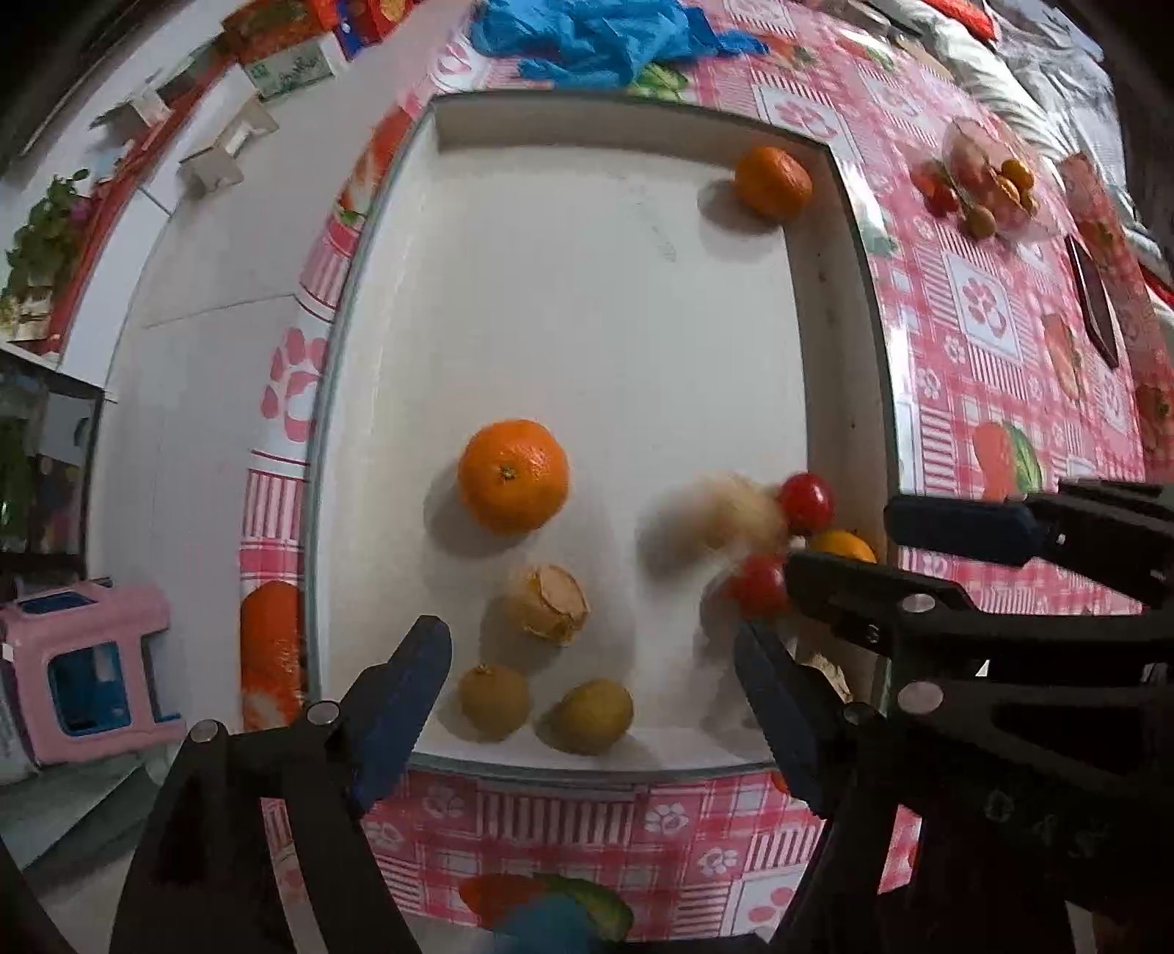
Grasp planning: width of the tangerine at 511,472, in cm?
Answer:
Maybe 3.5cm.
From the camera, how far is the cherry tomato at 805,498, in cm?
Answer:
I'd say 15.4cm.
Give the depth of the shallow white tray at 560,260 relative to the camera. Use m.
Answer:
Close to 0.175m.
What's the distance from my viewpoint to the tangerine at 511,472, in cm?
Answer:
Around 13.6cm.
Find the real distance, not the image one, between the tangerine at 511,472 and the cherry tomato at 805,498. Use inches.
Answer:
Roughly 4.1in in a straight line.
